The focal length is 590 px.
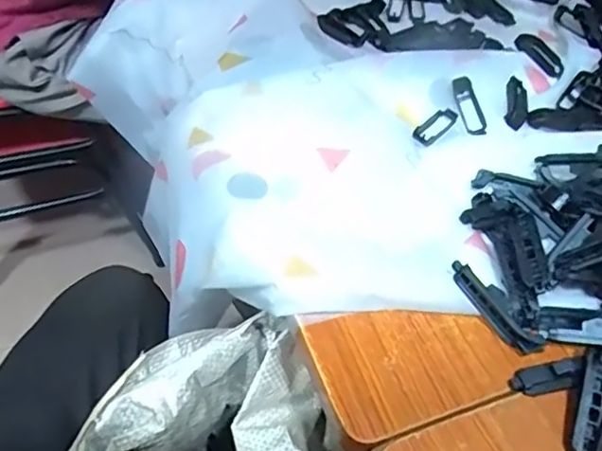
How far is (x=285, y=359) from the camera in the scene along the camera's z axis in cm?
49.0

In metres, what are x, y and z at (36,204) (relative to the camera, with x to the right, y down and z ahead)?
(-0.422, -0.034, 0.944)

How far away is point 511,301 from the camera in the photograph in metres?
0.398

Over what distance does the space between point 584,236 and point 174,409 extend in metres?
0.313

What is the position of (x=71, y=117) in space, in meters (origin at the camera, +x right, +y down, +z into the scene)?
(-0.314, -0.148, 0.811)

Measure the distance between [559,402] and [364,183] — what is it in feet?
0.666

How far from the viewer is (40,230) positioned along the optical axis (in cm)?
115.8

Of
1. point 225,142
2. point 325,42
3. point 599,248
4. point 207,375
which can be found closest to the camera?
point 599,248

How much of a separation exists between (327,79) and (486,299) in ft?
0.748

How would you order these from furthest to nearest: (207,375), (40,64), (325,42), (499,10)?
(40,64)
(499,10)
(325,42)
(207,375)

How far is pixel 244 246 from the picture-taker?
0.436m

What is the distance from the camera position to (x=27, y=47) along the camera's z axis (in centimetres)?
71.2

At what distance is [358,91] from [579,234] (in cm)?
20.8

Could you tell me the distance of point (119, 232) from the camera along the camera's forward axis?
3.918ft

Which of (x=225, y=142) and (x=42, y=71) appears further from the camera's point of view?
(x=42, y=71)

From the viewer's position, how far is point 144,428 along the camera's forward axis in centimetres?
41.4

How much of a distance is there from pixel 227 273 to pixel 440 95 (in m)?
0.245

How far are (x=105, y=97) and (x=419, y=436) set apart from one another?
474 mm

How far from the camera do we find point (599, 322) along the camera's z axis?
15.04 inches

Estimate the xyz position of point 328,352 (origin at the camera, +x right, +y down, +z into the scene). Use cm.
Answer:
(1.8, 8.3, 38.6)

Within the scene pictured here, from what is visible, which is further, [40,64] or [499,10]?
[40,64]

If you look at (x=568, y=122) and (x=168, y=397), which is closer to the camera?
(x=168, y=397)

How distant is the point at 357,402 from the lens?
14.36 inches
